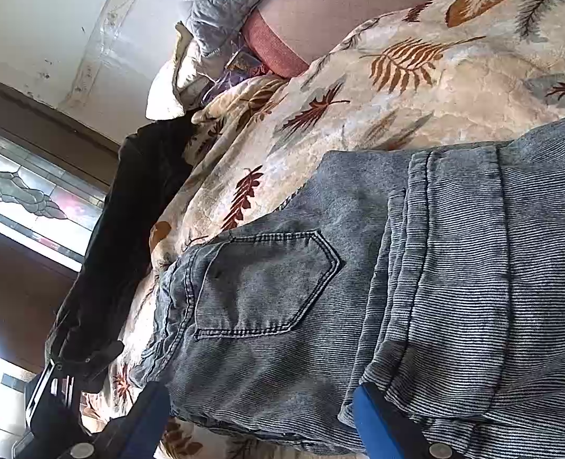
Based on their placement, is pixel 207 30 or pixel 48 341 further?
pixel 207 30

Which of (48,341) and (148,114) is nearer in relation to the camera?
(48,341)

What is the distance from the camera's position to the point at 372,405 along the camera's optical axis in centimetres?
8.9

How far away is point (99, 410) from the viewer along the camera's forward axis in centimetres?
48.7

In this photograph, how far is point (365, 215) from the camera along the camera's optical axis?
23.8 cm

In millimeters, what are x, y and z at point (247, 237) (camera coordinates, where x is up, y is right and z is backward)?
(-8, -35, -324)

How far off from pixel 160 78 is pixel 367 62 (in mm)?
653

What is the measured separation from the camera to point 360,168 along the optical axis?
0.26 m

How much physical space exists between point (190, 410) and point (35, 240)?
3.713ft

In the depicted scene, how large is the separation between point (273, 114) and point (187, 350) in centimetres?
45.6

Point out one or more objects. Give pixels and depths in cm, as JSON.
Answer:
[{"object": "pants", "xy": [437, 297], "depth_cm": 14.9}, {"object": "dark garment", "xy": [126, 244], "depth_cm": 62.5}]

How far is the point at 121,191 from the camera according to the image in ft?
2.12

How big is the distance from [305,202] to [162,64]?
101.4 centimetres

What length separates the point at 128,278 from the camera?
23.94 inches

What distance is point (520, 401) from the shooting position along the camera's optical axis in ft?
0.31

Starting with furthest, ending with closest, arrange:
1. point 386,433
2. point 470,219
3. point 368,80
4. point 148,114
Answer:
point 148,114
point 368,80
point 470,219
point 386,433

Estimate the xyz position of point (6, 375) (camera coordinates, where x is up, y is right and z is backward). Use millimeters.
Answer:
(-448, -965, -735)

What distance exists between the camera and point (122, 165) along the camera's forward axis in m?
0.66
